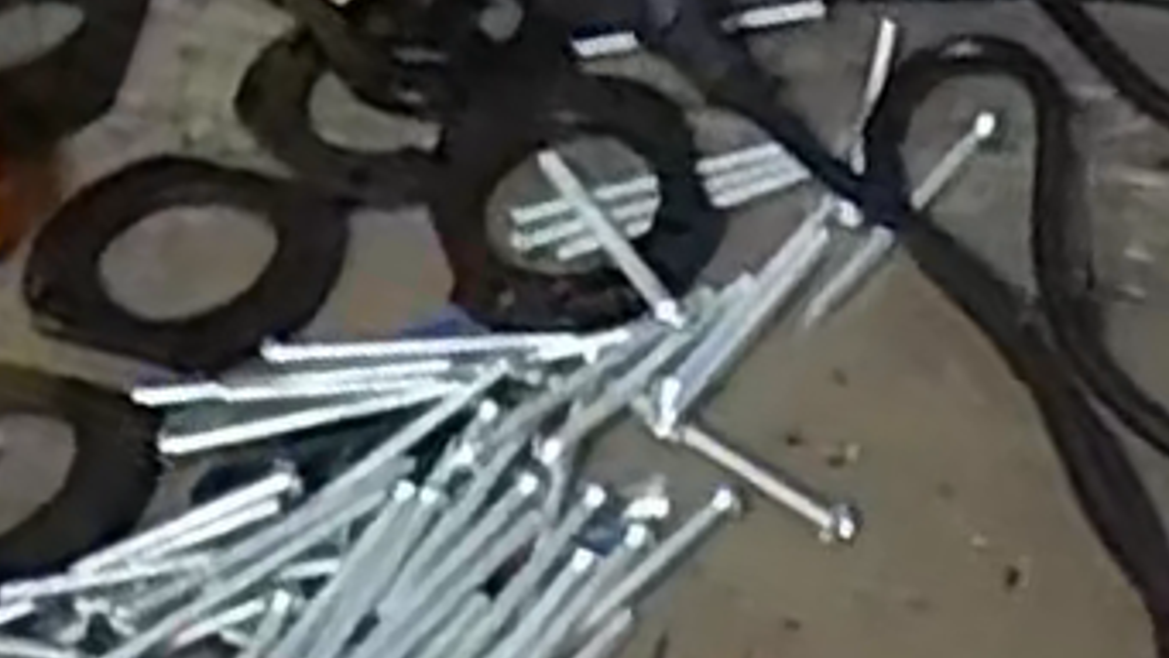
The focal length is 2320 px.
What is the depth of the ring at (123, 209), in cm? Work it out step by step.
Edge pixels: (25, 260), (345, 260)
True size ≈ 6.1 cm
Apparent size = 345 - 25 = 320 px
Distance = focal length · true size / apparent size = 2320 · 6.1 / 320 = 44.2 cm
